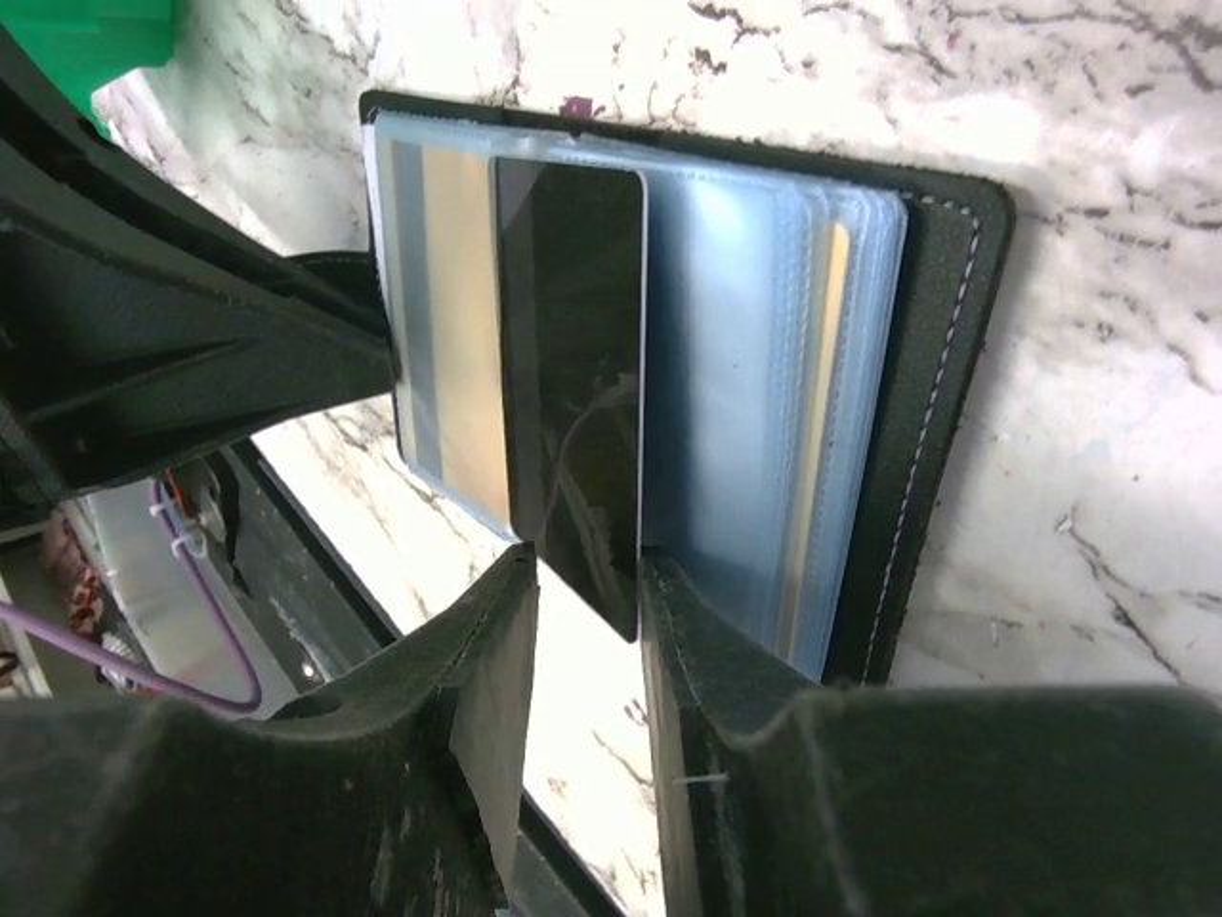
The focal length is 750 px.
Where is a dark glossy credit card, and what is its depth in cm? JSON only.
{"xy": [569, 346], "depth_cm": 14.3}
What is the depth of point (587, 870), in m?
0.246
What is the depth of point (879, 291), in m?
0.098
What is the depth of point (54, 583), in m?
2.561
